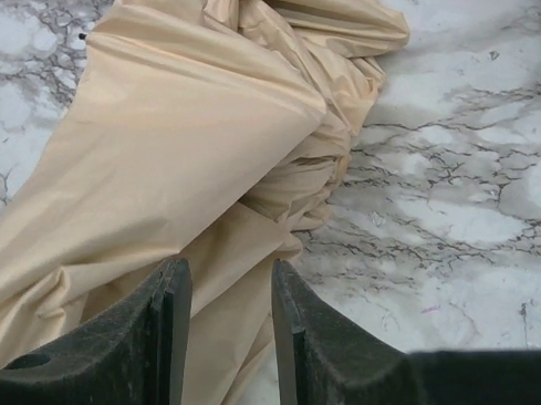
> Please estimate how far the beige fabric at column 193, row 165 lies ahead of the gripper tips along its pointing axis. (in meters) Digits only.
0.056
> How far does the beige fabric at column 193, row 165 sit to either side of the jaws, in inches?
0.6 to the left
